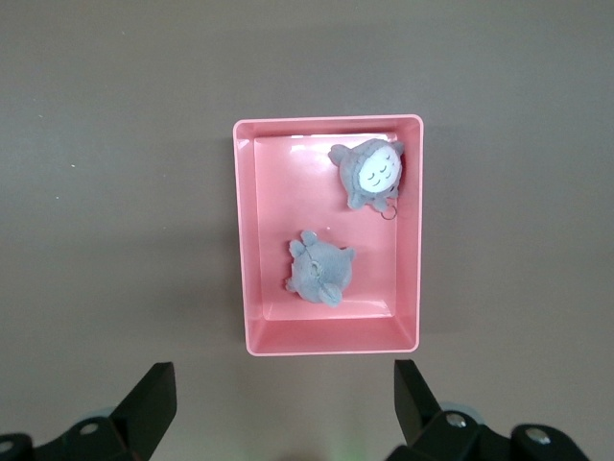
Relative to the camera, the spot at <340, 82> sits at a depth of 552 mm.
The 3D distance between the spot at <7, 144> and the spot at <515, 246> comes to 815 mm.
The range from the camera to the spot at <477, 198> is 578 mm.
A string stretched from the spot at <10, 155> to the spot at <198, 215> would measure 306 mm.
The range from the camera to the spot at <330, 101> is 557 mm.
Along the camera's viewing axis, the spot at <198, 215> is 587 mm out.
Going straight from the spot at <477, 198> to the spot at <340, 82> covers 277 mm.
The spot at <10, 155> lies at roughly 574 mm from the camera.
